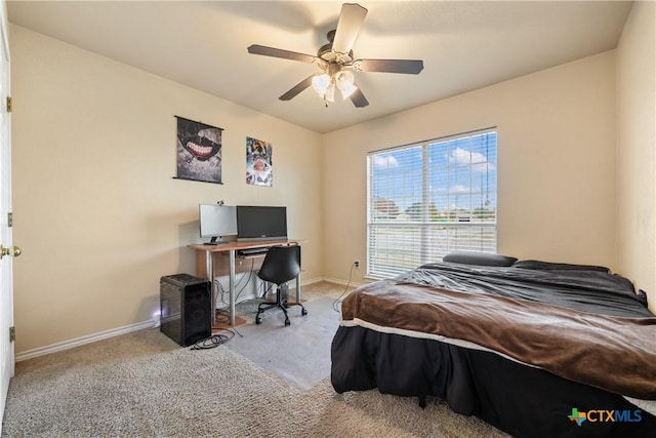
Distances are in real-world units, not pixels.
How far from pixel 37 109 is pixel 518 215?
4612mm

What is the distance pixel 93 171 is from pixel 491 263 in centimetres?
390

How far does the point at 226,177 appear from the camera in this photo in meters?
3.47

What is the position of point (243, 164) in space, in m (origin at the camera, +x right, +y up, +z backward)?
(-1.15, 0.74, -3.64)

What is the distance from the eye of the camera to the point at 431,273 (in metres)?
2.33

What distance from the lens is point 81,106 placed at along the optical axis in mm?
2410

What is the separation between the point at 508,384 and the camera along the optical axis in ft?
4.10

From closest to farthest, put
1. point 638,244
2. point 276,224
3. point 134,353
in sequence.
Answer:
point 638,244
point 134,353
point 276,224

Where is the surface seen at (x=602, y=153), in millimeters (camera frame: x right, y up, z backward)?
(2555, 611, -2496)

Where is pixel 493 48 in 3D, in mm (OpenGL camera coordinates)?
(1485, 1526, -2402)

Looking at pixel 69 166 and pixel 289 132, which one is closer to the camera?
pixel 69 166

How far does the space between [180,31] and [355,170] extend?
2.83 meters

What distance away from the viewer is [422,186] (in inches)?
145

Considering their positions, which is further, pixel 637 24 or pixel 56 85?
pixel 56 85

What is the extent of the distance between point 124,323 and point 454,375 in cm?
294

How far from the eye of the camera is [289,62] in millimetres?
2576

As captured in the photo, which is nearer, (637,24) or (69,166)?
(637,24)

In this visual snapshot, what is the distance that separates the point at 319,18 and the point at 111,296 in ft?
10.1

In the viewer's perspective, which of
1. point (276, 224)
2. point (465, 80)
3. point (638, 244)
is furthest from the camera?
point (276, 224)

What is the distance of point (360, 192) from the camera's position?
4.32 m

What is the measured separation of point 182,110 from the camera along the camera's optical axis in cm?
305

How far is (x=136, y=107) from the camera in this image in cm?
273

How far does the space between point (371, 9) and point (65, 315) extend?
11.6 ft
